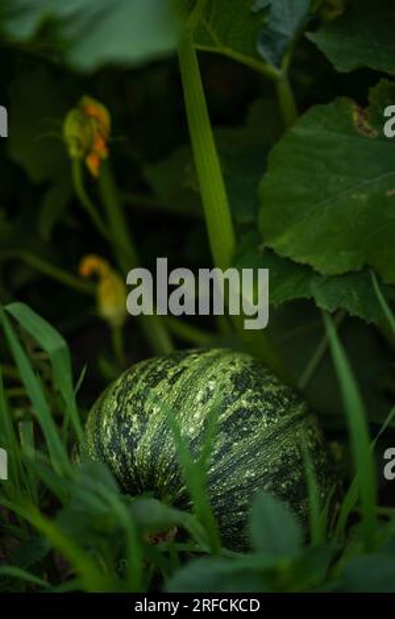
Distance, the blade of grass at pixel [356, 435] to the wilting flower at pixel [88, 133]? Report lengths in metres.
~0.66 meters.
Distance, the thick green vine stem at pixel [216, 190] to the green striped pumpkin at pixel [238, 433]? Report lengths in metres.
~0.26 meters.
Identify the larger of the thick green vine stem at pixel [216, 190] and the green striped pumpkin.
The thick green vine stem.
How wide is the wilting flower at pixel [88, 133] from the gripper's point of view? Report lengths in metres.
~0.05 meters.
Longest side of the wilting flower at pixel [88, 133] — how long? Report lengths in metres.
~0.09 meters.
